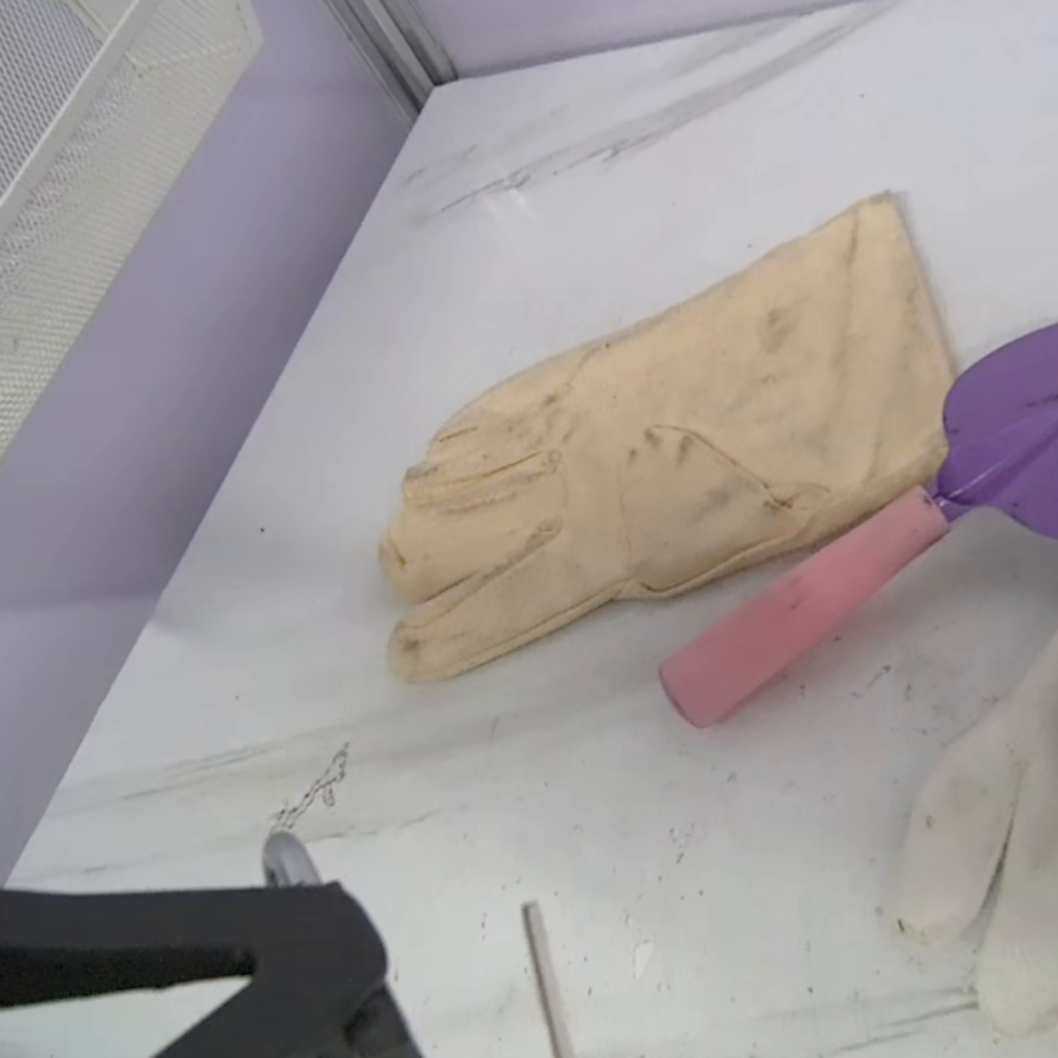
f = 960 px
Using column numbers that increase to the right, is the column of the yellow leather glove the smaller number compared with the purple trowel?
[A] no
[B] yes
[B] yes

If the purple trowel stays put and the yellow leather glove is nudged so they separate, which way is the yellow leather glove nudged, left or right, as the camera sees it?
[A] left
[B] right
[A] left

